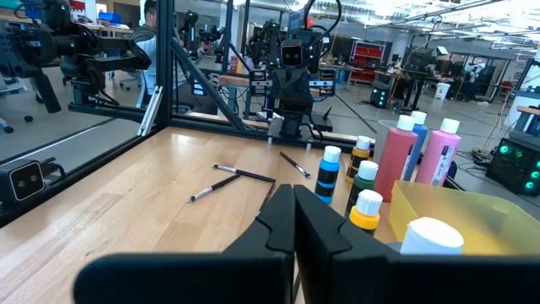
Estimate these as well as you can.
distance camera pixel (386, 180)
About 20.2 in.
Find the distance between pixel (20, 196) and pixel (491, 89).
Around 234.4 in, point to point.
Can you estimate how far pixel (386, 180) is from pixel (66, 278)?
~19.4 in
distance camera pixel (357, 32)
Approximately 191.0 in.
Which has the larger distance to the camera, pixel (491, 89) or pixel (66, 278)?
I think pixel (491, 89).
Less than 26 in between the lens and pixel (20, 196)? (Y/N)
Y
